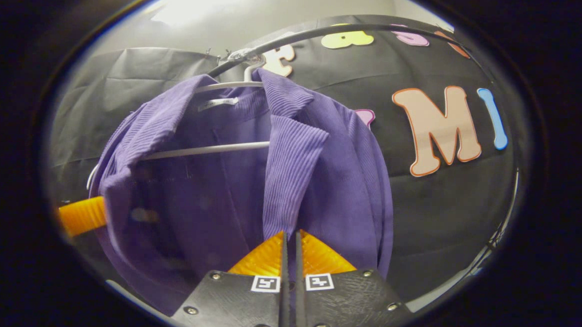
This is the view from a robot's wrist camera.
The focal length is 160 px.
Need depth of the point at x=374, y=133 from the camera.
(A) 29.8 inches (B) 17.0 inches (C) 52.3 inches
B
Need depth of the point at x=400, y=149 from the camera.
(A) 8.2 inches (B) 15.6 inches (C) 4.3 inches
B
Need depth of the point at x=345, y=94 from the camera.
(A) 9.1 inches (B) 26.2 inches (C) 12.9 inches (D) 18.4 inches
D
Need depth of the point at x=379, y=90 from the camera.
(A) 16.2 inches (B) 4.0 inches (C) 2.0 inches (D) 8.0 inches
A
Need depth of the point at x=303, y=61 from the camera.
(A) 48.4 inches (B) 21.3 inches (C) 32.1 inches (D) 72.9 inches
B
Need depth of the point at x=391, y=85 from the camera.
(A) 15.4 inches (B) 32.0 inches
A
